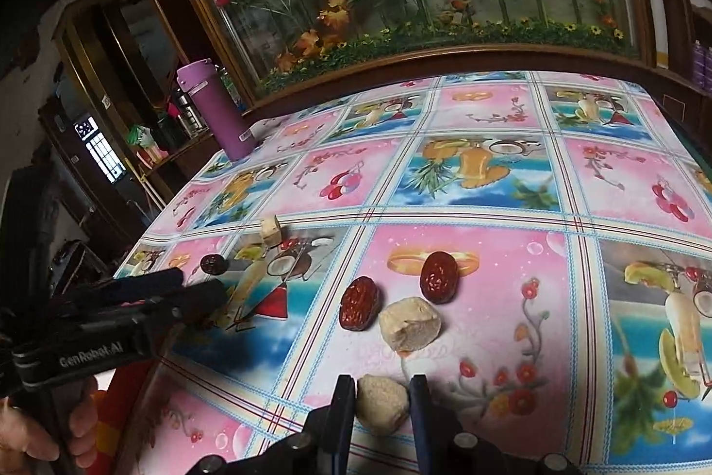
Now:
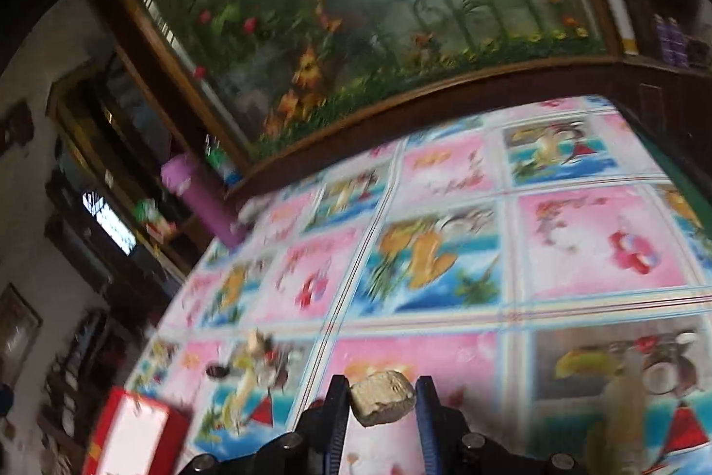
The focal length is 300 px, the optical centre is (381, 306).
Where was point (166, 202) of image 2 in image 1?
[162, 128]
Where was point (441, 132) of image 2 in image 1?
[481, 77]
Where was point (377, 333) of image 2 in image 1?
[429, 222]
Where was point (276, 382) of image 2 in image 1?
[294, 270]
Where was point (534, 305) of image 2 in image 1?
[594, 219]
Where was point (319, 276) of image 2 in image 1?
[350, 173]
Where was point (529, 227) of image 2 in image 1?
[578, 161]
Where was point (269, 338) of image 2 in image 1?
[287, 226]
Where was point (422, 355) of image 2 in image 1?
[484, 245]
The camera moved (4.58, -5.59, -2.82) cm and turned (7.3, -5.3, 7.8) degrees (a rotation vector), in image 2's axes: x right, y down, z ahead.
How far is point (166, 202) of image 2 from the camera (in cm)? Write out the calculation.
Match in image 1: (162, 128)
Lens distortion: too large to triangulate
Depth: about 135.2 cm
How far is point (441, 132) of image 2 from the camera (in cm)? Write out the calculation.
Match in image 1: (481, 77)
Lens distortion: too large to triangulate
Depth: about 38.0 cm
